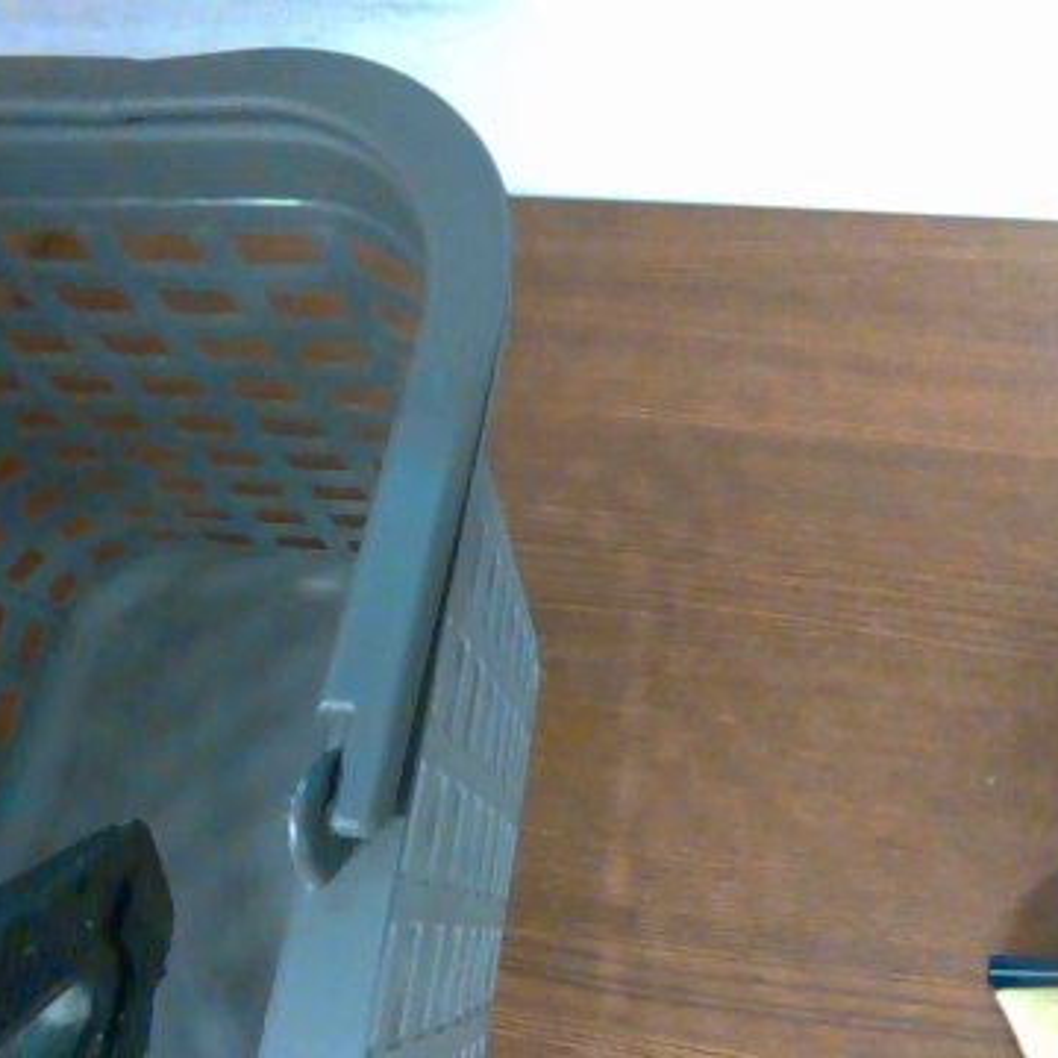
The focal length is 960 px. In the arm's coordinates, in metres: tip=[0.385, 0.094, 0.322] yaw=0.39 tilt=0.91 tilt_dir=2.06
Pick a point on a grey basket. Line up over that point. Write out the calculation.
Grey basket: at (107, 289)
Where the gripper would land: (731, 959)
Offset right in the image ≈ -0.206 m
Offset up in the image ≈ 0.206 m
Image right, in the arm's axes = (cos(yaw), sin(yaw)) = (cos(0.39), sin(0.39)) = (0.925, 0.380)
Image up, in the arm's axes = (-sin(yaw), cos(yaw)) = (-0.380, 0.925)
Move = offset right · image right + offset up · image up = -0.206 · (0.925, 0.380) + 0.206 · (-0.380, 0.925) = (-0.269, 0.112) m
Target = tip + move = (0.385, 0.094) + (-0.269, 0.112) = (0.116, 0.206) m
Distance to move = √((-0.269)² + 0.112²) = 0.291 m
Lined up before moving (within 0.02 m)? 0.291 ≥ 0.02, so no
